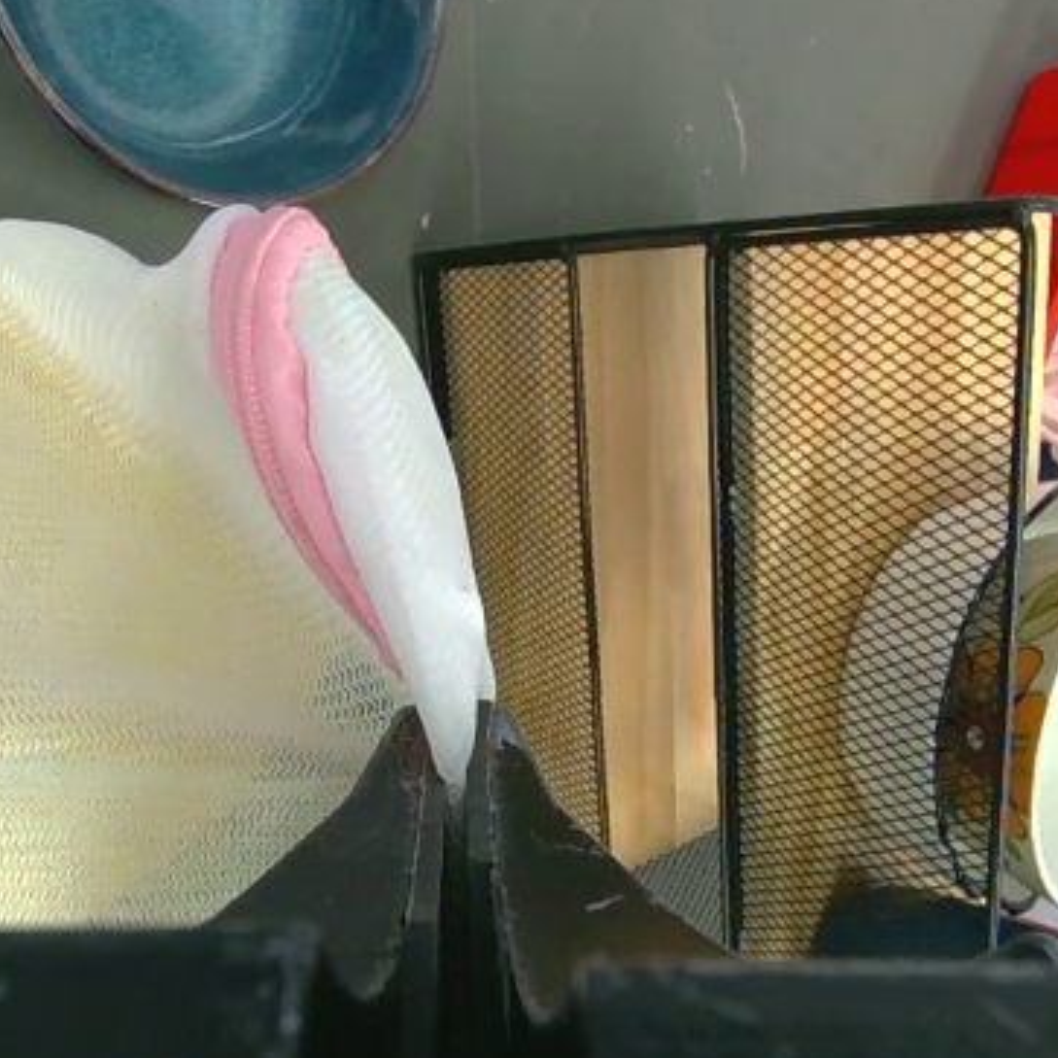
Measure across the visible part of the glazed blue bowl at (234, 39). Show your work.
Real size ≈ 12.6 cm
Edges: (10, 45), (435, 45)
Size in the image = 435 − 10 = 425 px
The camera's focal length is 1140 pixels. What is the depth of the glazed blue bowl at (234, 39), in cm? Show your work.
Depth = focal length × real size / size in the image = 1140 × 12.6 / 425 = 33.8 cm
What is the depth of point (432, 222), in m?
0.44
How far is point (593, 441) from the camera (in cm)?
49.4
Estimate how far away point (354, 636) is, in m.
0.16
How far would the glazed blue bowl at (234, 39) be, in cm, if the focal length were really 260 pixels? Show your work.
Depth = focal length × real size / size in the image = 260 × 12.6 / 425 = 7.7 cm
